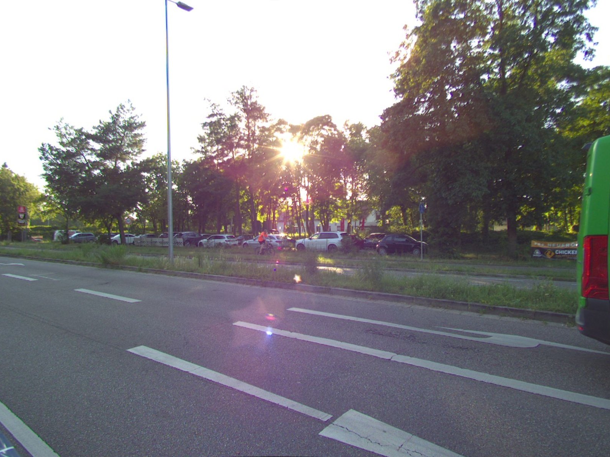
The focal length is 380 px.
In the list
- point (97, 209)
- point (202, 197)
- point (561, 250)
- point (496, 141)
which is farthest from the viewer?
point (202, 197)

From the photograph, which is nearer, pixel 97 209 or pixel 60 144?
pixel 60 144

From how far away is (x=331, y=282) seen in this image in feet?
29.9

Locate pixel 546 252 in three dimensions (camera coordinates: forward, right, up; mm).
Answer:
(21838, 13116, -1283)

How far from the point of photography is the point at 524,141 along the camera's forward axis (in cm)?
2096

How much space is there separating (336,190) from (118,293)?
37183mm

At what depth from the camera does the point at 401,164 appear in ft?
88.2

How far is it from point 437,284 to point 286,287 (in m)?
3.50

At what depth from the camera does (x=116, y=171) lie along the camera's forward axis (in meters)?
37.1

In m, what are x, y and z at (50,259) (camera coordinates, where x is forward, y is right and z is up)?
(18.54, -13.00, -1.52)

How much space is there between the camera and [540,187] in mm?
22848

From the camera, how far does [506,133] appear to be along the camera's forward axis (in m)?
19.7

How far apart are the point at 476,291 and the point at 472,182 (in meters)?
13.5

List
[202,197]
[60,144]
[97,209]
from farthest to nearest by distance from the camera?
[202,197] > [97,209] > [60,144]

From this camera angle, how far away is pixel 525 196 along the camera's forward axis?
2173cm

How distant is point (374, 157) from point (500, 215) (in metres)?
20.6

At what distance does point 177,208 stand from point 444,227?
43.2 m

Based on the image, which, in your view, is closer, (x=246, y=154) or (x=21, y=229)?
(x=246, y=154)

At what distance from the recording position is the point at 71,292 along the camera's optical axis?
9.17m

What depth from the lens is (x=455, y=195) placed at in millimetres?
20310

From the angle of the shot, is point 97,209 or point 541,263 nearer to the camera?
point 541,263

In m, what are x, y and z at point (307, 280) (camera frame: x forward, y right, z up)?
(9.60, 0.06, -1.27)

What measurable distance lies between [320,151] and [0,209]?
55.6m
